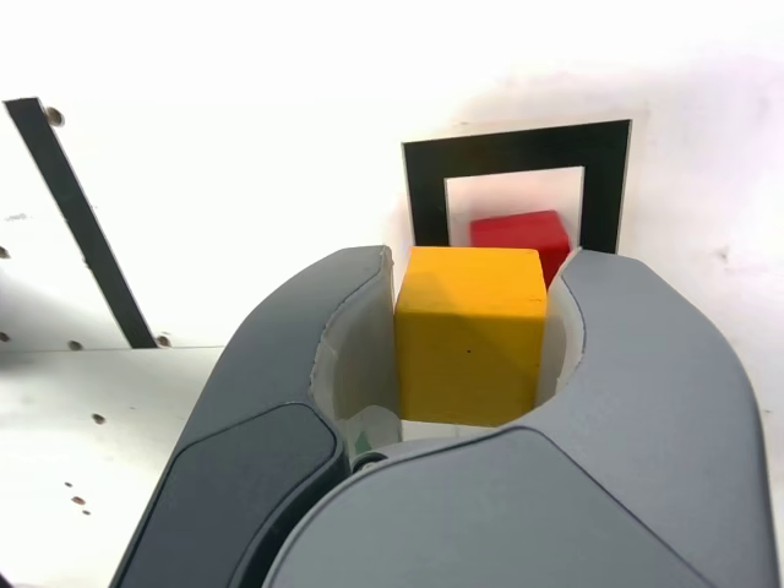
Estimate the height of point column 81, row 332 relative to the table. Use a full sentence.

Measured up from the table, point column 81, row 332 is at 0.0 centimetres.

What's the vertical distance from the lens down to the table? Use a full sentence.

The lens's height over the table is 22.0 centimetres.

